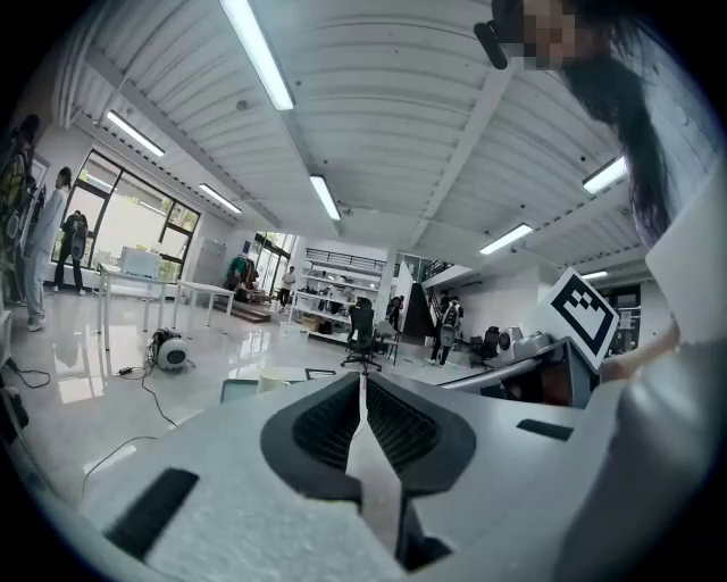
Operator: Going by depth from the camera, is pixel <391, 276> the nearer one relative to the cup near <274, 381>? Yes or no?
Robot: no
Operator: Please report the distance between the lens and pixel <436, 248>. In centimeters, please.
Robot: The depth is 422.1 centimeters.
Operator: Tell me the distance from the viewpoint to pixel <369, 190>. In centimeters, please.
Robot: About 263.1 centimeters.
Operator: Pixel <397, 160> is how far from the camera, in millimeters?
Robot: Its depth is about 1890 millimeters.
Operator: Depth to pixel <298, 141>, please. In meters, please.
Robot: Maybe 1.640 meters.
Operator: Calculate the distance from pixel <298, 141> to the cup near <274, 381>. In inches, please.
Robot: 97.5 inches or so.
